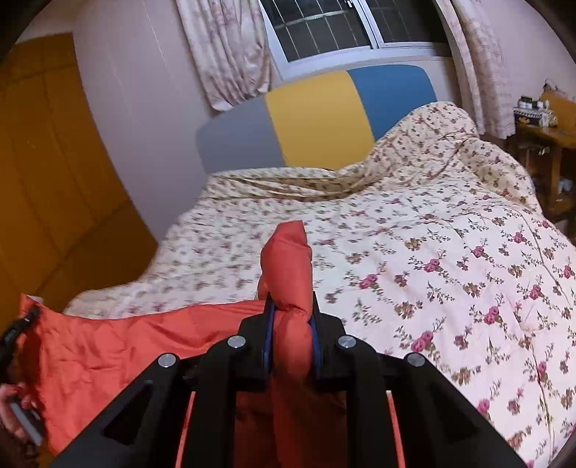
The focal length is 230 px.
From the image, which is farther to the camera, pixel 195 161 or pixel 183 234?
pixel 195 161

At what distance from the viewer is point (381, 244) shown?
1.153ft

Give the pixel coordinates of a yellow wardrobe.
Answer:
(49, 173)

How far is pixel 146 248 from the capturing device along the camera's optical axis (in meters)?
1.59

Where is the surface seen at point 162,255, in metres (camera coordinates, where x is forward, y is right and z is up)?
(0.676, -0.418, -0.067)

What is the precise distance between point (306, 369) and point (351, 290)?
242mm

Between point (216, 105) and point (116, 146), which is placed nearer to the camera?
point (216, 105)

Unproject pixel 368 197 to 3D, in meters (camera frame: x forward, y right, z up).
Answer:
(0.630, 0.233, 0.108)

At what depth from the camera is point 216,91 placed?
3.162ft

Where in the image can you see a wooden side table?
(547, 143)

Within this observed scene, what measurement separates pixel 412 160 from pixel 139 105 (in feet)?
5.32

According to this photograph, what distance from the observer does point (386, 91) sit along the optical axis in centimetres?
75.6

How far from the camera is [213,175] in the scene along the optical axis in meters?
0.98

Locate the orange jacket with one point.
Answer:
(122, 339)

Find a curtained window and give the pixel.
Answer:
[325, 25]

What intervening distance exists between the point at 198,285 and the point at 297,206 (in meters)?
0.57

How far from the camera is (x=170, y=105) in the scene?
3.611ft

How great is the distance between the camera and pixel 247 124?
0.90m

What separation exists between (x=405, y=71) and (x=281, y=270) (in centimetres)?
110.7

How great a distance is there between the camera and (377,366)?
59 millimetres

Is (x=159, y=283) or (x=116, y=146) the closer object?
(x=159, y=283)
